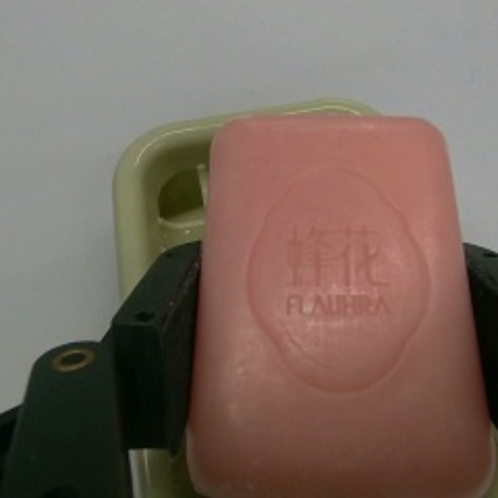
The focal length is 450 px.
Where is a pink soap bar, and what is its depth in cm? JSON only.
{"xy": [341, 411], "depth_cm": 7.2}
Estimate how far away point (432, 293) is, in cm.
7.9
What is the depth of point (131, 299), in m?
0.07
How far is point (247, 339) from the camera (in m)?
0.08
